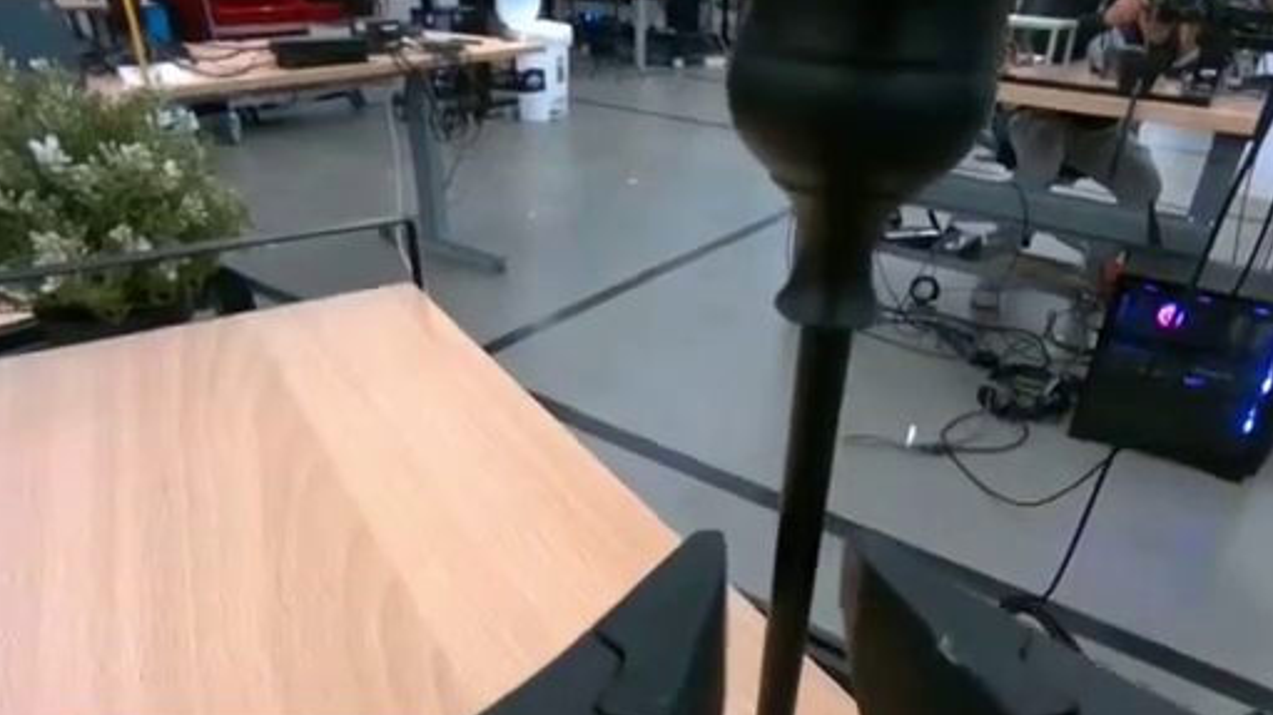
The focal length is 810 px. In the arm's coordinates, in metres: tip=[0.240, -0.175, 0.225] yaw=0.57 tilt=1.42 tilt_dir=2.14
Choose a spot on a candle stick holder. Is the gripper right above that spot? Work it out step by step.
Candle stick holder: at (835, 120)
Going straight down, the gripper lands at: (776, 560)
Error right in the image ≈ 0.002 m
Error up in the image ≈ -0.008 m, after correcting for the viewing angle (in raw pixels, the point is above the landing spot)
Image right, in the arm's axes = (cos(yaw), sin(yaw)) = (cos(0.57), sin(0.57)) = (0.842, 0.540)
Image up, in the arm's axes = (-sin(yaw), cos(yaw)) = (-0.540, 0.842)
Move = error right * image right + error up * image up = 0.002 * (0.842, 0.540) + (-0.008) * (-0.540, 0.842) = (0.006, -0.006) m
Target = tip + move = (0.240, -0.175) + (0.006, -0.006) = (0.246, -0.181) m
Distance to move = sqrt(0.006^2 + (-0.006)^2) = 0.008 m
Lined up (within 0.02 m)? 0.008 < 0.02, so yes
